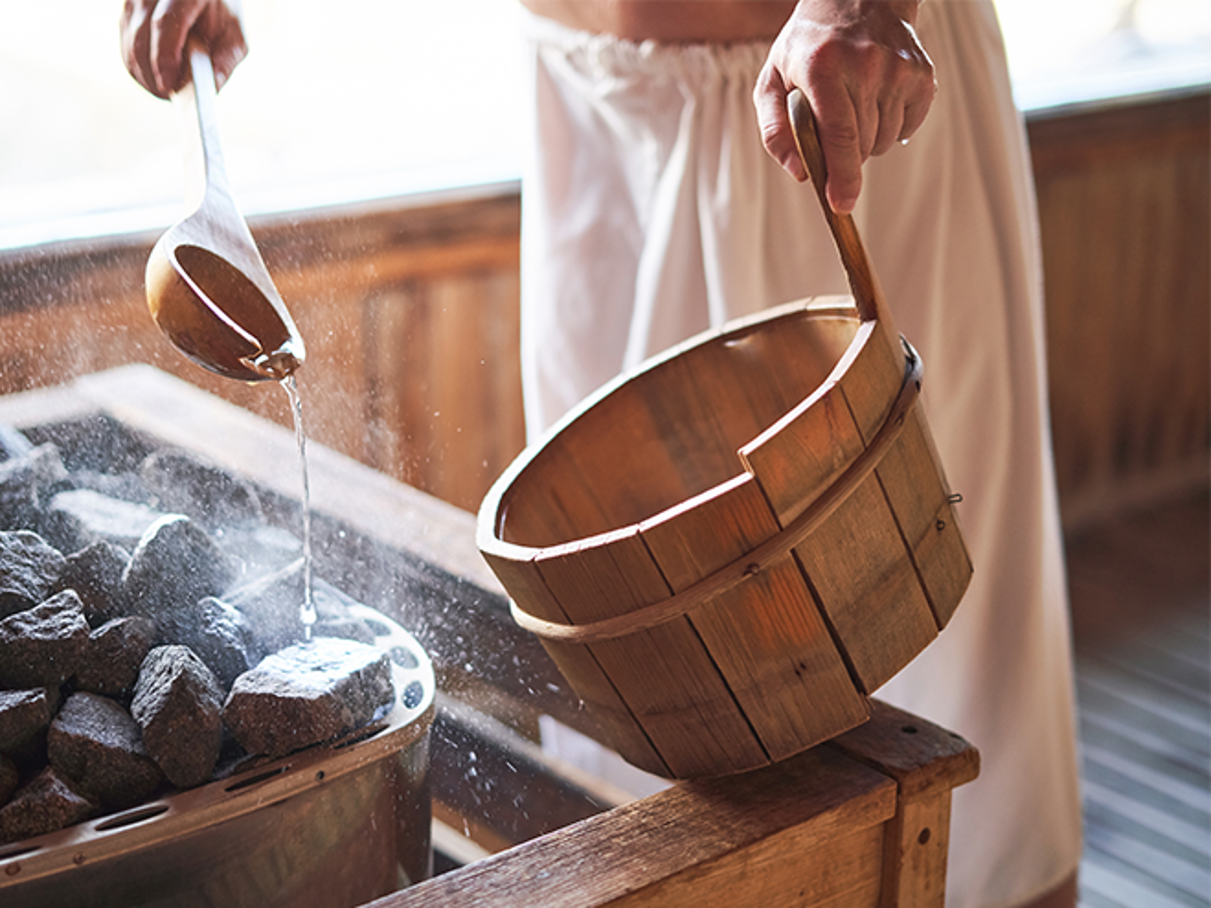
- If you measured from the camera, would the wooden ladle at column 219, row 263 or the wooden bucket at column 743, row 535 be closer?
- The wooden bucket is nearer the lens.
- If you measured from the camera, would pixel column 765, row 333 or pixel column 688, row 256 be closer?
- Pixel column 765, row 333 is nearer the lens.
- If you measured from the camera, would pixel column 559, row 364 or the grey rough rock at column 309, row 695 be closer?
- The grey rough rock at column 309, row 695 is nearer the lens.
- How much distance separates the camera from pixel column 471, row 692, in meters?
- I'd say 1.26 m.
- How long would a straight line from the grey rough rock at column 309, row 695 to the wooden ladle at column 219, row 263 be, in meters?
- My estimate is 0.33 m.
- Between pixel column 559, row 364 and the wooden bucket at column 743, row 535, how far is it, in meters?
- Around 0.69 m, point to point.
